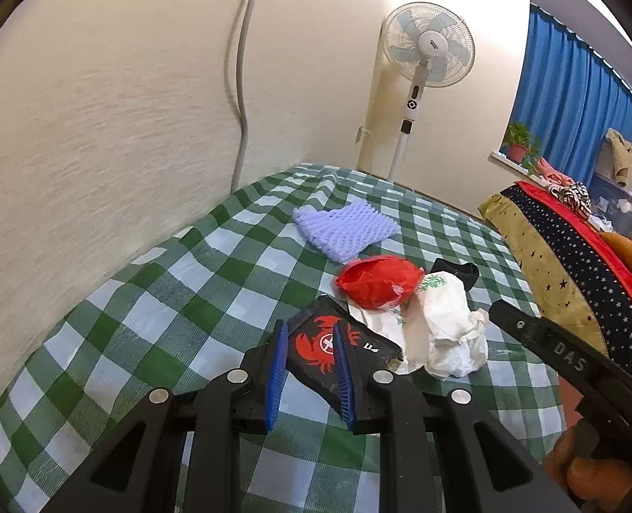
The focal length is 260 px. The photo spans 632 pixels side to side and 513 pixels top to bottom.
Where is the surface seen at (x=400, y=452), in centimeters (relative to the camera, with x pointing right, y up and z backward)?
(2.0, -4.4, -4.4)

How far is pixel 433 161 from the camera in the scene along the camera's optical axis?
133.3 cm

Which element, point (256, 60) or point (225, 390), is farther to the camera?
point (256, 60)

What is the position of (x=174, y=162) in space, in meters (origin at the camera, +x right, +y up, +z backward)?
(-0.137, 0.093, -0.215)

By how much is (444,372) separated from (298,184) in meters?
0.355

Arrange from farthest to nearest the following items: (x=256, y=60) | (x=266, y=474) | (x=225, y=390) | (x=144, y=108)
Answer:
(x=256, y=60) → (x=144, y=108) → (x=266, y=474) → (x=225, y=390)

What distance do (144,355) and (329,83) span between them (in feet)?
2.100

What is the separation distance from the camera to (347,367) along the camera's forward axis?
0.085m

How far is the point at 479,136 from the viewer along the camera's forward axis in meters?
1.159

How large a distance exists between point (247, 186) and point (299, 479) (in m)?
0.335

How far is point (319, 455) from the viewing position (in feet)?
0.393

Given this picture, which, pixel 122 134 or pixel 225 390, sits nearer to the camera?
pixel 225 390

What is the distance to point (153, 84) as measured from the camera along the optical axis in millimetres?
146

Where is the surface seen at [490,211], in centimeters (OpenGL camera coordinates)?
(78.0, 20.4, -95.7)

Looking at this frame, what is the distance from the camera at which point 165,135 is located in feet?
0.618

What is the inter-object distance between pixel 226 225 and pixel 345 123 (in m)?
0.744

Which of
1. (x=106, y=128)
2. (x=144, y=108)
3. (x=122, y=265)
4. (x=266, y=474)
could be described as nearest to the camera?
(x=266, y=474)

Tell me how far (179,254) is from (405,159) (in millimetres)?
1454

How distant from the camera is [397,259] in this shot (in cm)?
24.3

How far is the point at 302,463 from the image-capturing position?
0.114 m

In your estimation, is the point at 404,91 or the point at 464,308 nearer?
the point at 464,308

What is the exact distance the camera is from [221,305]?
0.191 metres

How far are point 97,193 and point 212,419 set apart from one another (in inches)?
7.41
